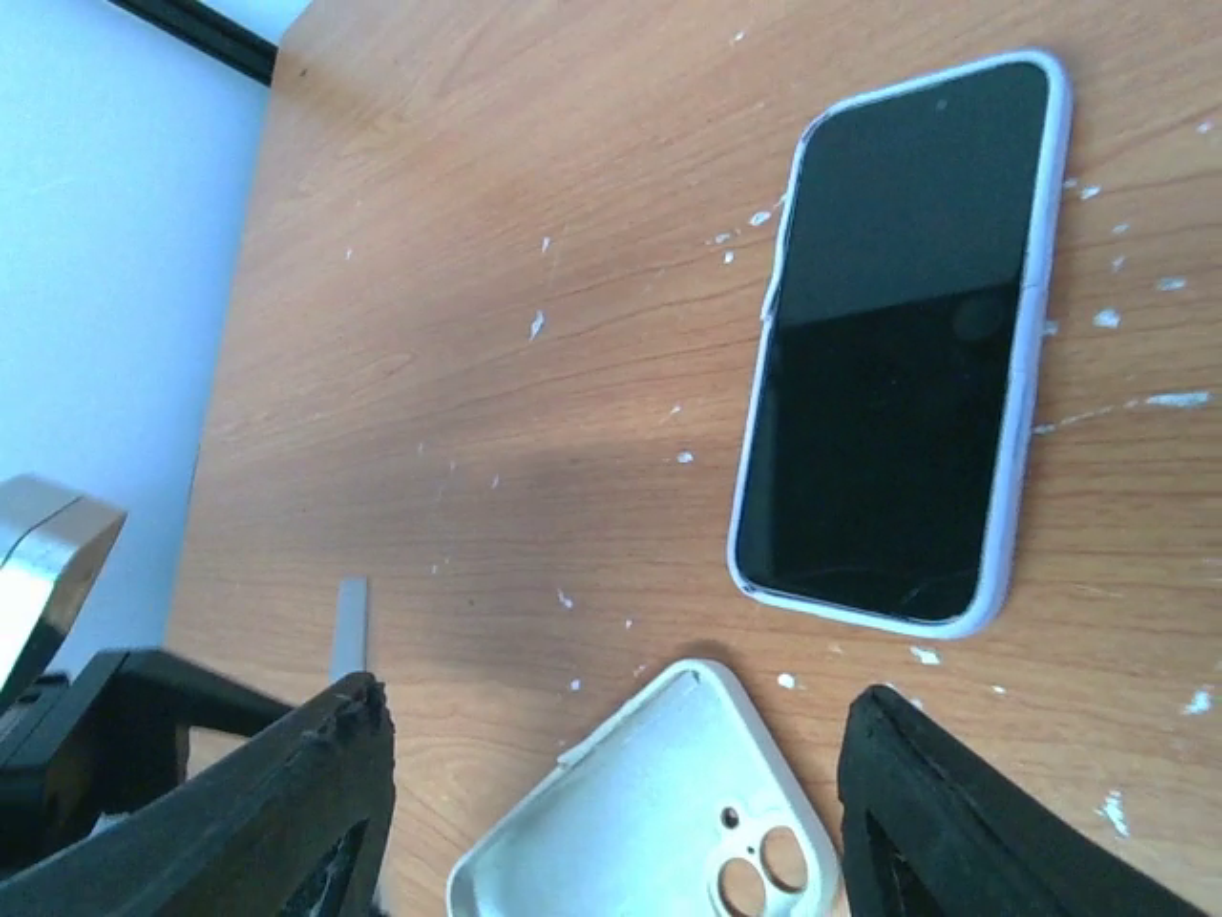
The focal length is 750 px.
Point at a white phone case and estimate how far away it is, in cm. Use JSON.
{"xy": [1037, 272], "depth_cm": 17.6}
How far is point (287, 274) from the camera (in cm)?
55.4
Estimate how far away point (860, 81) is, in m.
0.23
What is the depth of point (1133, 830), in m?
0.15
